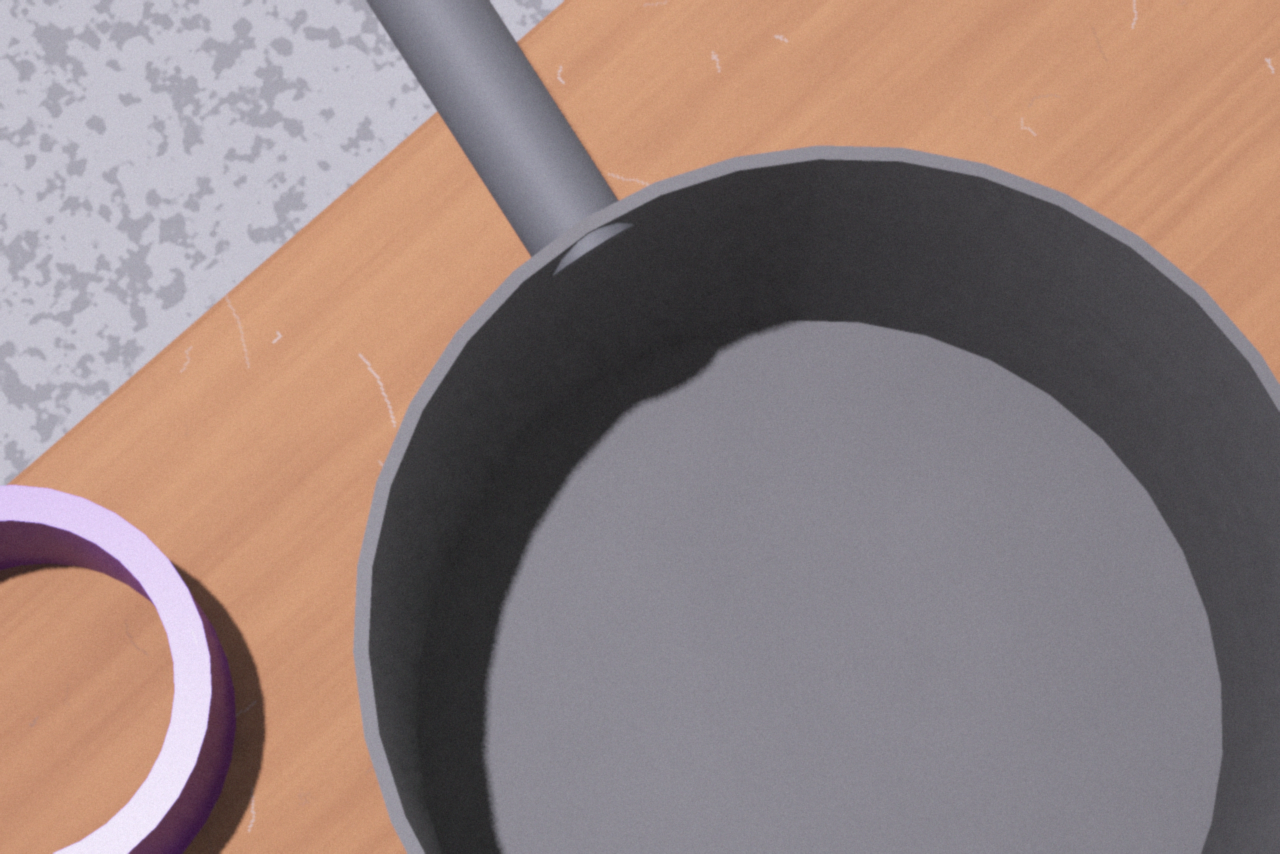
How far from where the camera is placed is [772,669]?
73.8 centimetres

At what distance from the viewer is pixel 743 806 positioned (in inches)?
28.77

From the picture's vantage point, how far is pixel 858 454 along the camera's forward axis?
0.751m

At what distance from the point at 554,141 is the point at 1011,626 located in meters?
0.174

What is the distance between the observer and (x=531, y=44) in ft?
2.558

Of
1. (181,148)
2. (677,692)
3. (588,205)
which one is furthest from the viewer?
(181,148)

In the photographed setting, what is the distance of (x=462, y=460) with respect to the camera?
0.702 metres

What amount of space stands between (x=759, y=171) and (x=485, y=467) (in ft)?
0.381

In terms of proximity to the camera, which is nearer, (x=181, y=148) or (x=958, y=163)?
(x=958, y=163)

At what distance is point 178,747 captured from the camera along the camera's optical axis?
68.9 cm

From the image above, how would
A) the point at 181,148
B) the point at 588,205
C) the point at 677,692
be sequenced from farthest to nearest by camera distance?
1. the point at 181,148
2. the point at 677,692
3. the point at 588,205

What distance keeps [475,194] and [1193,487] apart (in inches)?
7.39

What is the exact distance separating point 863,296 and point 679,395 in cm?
5.1

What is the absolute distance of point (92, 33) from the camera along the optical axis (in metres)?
1.522

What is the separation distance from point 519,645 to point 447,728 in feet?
0.084

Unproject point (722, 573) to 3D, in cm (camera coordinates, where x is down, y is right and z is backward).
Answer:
(3.4, 1.9, -74.4)

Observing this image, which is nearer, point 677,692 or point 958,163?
point 958,163

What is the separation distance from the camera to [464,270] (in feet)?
2.511

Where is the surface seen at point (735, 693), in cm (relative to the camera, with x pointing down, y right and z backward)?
(6.2, 2.2, -73.7)

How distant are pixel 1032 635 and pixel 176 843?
0.204m

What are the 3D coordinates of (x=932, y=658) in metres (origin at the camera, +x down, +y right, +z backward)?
(0.054, 0.068, -0.739)

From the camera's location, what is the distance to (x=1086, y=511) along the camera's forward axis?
0.748 meters
